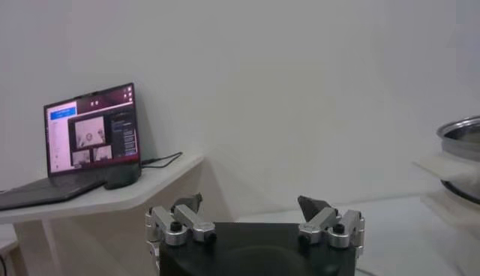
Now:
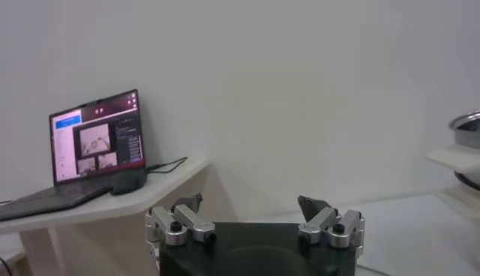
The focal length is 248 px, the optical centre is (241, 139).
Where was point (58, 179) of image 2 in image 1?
[53, 170]
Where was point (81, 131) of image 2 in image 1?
[76, 123]
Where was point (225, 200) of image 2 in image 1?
[218, 196]
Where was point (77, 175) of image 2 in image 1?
[71, 166]
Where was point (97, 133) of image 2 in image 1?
[92, 126]
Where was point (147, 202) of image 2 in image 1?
[141, 197]
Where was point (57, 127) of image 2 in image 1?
[52, 118]
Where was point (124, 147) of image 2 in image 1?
[119, 140]
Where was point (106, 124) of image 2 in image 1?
[101, 117]
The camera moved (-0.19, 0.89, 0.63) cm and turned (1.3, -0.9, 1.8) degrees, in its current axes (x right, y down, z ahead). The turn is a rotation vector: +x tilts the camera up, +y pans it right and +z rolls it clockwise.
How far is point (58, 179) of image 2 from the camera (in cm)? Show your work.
Same point in image 1: (53, 170)
Lens distortion: small
Without the rotation = (53, 170) rotated by (-1.3, 0.9, -1.8) degrees = (60, 181)
Parallax in x = 60 − 58 = 2 px, too small to triangulate
Depth by eye ≈ 80.2 cm
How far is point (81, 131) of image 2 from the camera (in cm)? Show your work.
Same point in image 1: (76, 123)
Lens distortion: small
Without the rotation = (76, 123) rotated by (-1.3, 0.9, -1.8) degrees = (81, 134)
Parallax in y = 134 − 131 = 3 px, too small to triangulate
Depth by eye ≈ 79.8 cm
